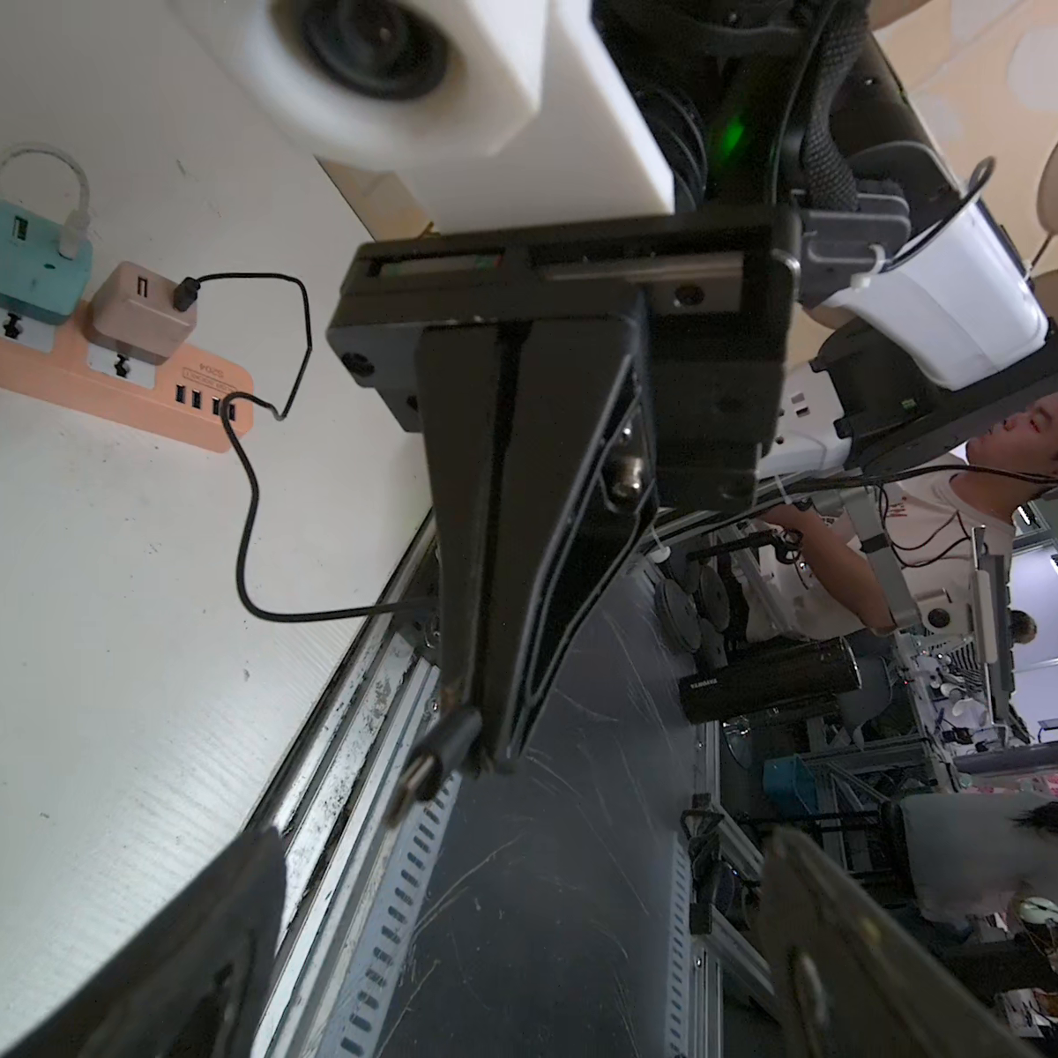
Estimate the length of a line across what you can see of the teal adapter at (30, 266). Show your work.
Actual size ≈ 4.8 cm
Endpoints: (14, 312), (48, 219)
Apparent size = √((48 - 14)² + (312 - 219)²) = 99 px
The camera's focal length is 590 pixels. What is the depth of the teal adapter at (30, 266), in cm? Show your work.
Depth = focal length · actual size / apparent size = 590 · 4.8 / 99 = 28.6 cm
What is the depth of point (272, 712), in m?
0.371
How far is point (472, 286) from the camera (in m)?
0.132
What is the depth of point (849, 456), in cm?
39.0
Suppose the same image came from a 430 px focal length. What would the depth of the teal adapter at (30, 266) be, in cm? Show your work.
Depth = focal length · actual size / apparent size = 430 · 4.8 / 99 = 20.8 cm
